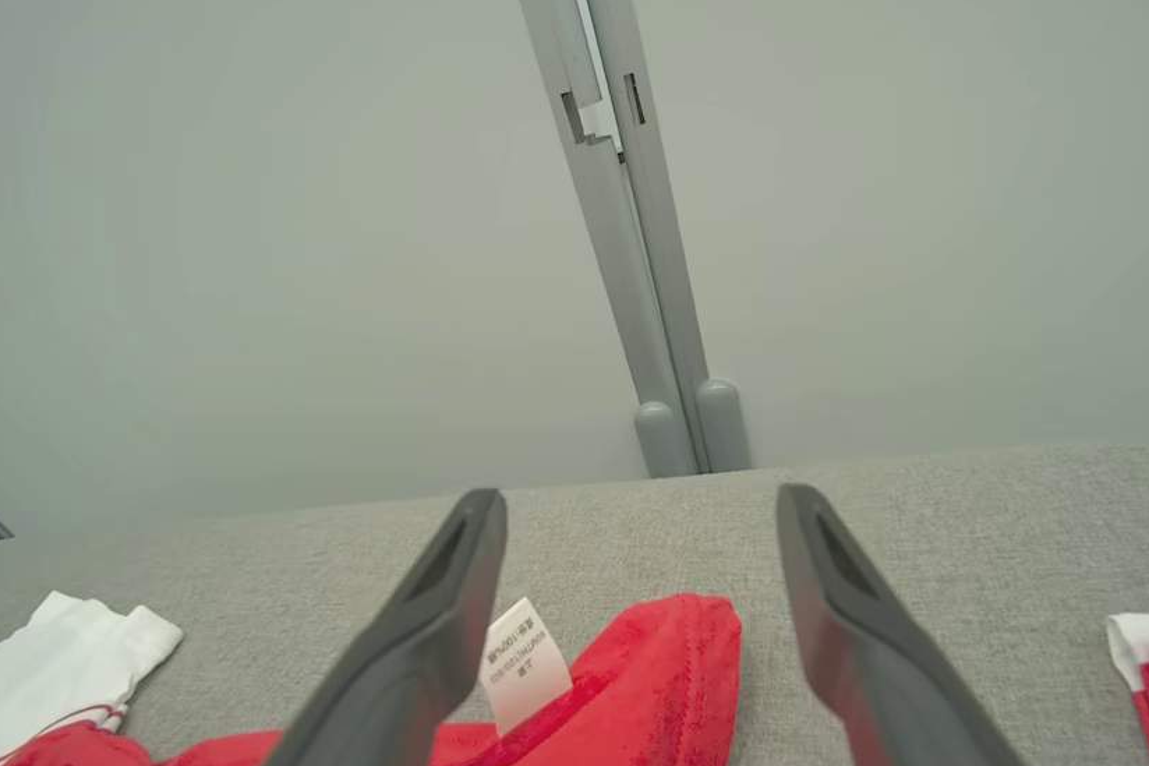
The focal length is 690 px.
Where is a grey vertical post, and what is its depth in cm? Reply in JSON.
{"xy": [630, 232], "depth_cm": 53.8}
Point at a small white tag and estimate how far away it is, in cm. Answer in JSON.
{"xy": [524, 660], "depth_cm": 18.6}
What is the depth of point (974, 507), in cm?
25.6
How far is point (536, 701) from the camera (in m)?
0.188
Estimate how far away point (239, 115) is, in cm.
52.9
